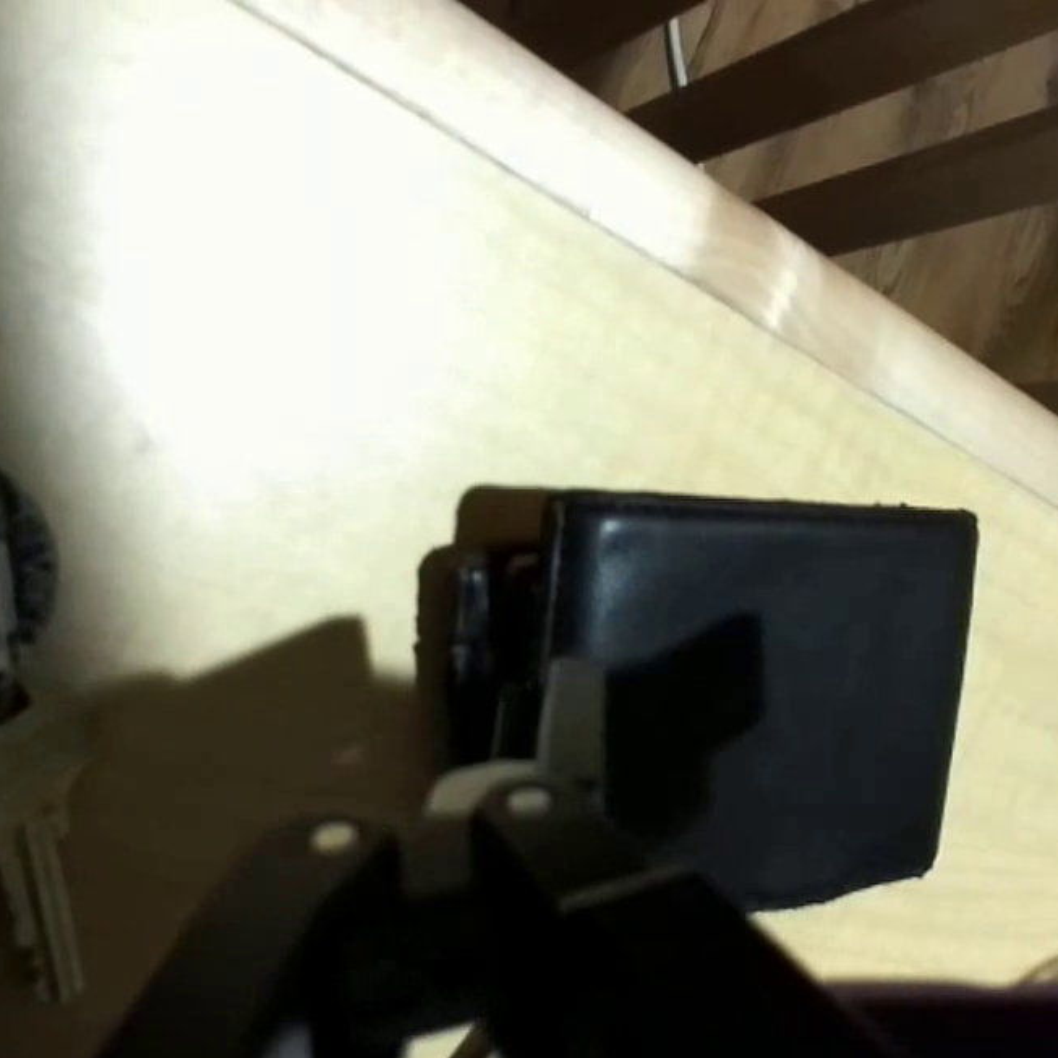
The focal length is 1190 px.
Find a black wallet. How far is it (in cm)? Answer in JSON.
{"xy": [763, 618], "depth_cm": 21.0}
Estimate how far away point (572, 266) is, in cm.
21.6
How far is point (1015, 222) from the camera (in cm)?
132.9
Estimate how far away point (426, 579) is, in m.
0.212
